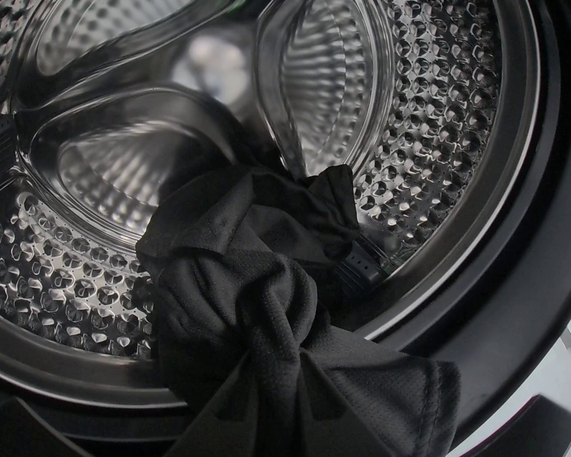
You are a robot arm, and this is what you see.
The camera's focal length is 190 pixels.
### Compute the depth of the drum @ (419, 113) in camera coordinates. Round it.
22 cm

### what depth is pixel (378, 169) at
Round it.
28 cm

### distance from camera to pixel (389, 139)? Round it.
26 cm

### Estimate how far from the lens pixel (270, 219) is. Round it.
13 cm

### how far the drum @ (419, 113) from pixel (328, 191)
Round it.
21 cm

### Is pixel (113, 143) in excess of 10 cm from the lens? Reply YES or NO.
YES

